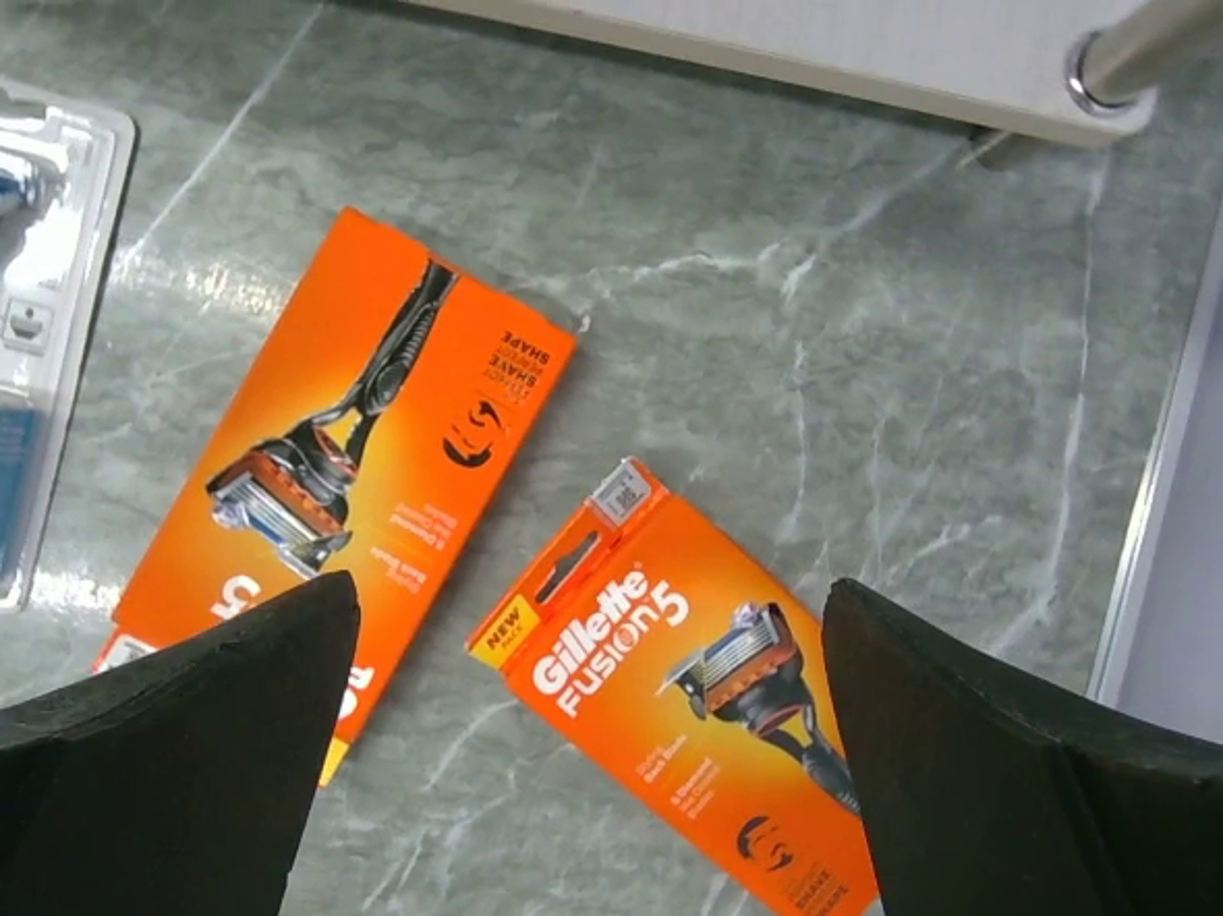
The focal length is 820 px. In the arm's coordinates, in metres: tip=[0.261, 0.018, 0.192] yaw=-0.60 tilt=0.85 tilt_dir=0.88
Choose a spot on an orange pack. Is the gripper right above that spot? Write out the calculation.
Orange pack: pixel (382, 413)
Where the gripper would land: (560, 526)
Offset right in the picture ≈ -0.066 m
Offset up in the picture ≈ 0.043 m
Picture right, in the arm's axes = (cos(yaw), sin(yaw)) = (cos(-0.60), sin(-0.60)) = (0.825, -0.565)
Picture up, in the arm's axes = (-sin(yaw), cos(yaw)) = (0.565, 0.825)
Move = offset right × picture right + offset up × picture up = -0.066 × (0.825, -0.565) + 0.043 × (0.565, 0.825) = (-0.030, 0.073) m
Goal = tip + move = (0.261, 0.018) + (-0.030, 0.073) = (0.231, 0.091) m
Distance to move = √((-0.030)² + 0.073²) = 0.079 m
Lined up (within 0.02 m)? 0.079 ≥ 0.02, so no
